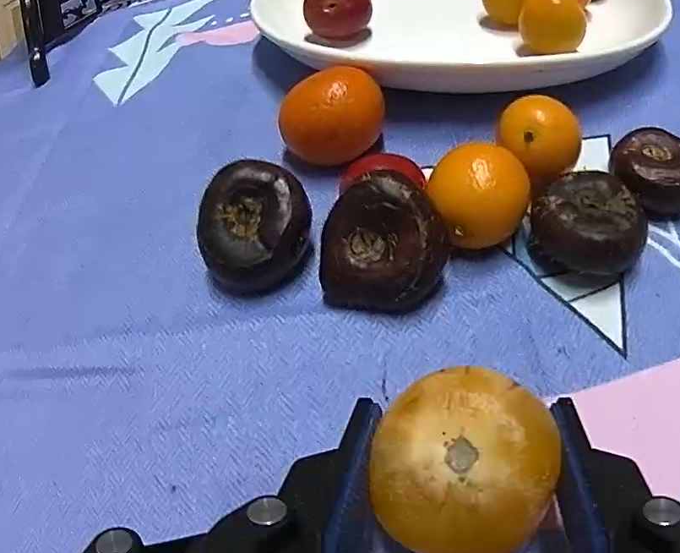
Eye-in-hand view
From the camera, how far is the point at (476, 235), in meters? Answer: approximately 0.164 m
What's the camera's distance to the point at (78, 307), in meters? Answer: approximately 0.199 m
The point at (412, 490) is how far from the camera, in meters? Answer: approximately 0.093 m
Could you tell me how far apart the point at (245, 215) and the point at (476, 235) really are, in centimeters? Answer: approximately 7.9 cm
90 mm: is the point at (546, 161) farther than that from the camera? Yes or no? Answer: yes
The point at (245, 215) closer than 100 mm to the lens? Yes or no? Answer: no
